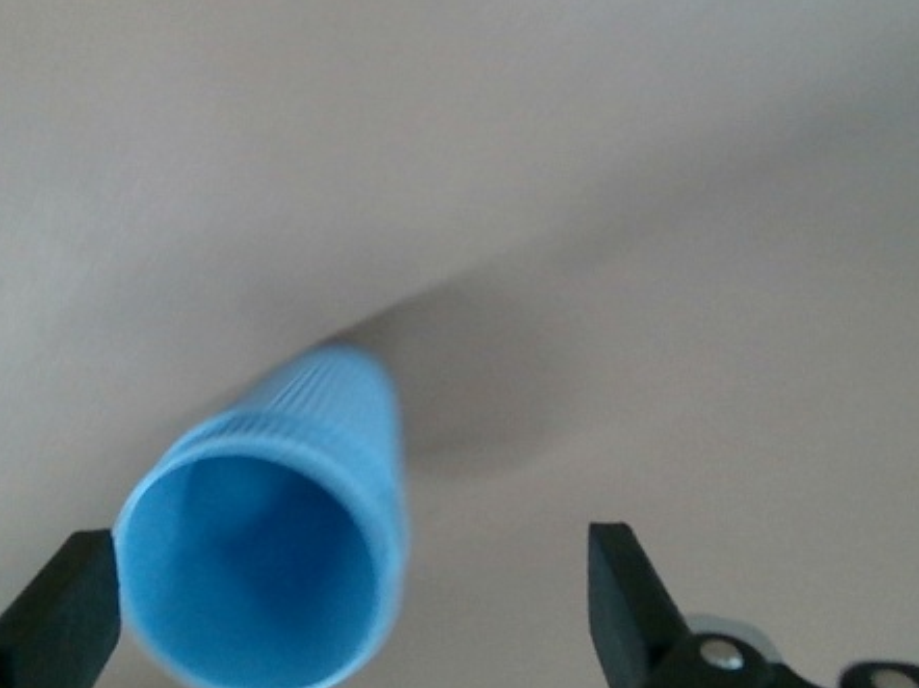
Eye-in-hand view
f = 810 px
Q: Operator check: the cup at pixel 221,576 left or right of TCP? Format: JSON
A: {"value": "left"}
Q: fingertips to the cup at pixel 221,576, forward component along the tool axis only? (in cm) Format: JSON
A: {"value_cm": 8.6}
